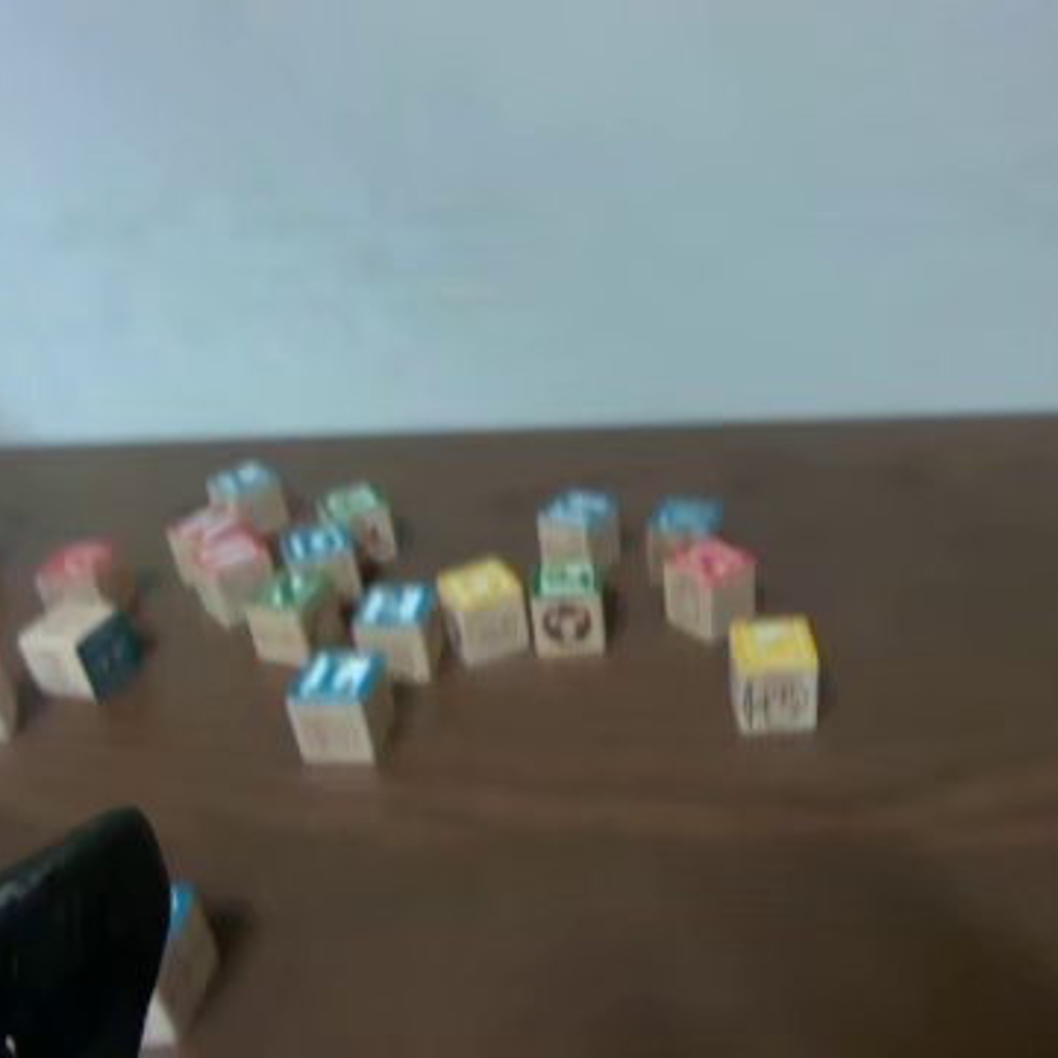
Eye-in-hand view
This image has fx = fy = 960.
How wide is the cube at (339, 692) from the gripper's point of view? 4cm or so.
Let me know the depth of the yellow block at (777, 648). Somewhere near 36cm.
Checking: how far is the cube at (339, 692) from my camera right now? Its depth is about 35cm.
